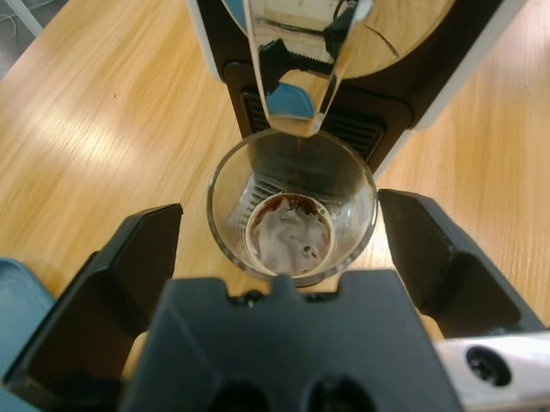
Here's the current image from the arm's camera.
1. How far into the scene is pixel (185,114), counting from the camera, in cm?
25
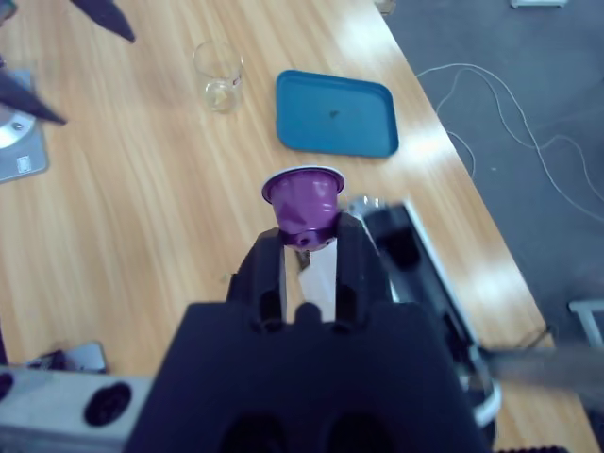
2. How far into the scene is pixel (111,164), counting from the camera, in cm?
42
